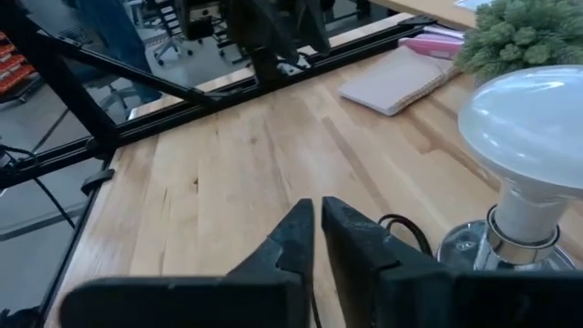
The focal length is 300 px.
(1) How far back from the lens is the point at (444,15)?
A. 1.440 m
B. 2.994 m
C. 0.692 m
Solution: C
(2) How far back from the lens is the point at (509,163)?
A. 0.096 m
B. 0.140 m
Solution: B
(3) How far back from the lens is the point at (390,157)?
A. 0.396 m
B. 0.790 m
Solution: A
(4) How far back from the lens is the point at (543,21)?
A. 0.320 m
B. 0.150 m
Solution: A
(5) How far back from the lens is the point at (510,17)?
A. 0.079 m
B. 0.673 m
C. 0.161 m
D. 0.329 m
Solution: D
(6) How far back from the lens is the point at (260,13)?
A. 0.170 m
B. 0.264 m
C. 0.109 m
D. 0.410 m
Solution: B
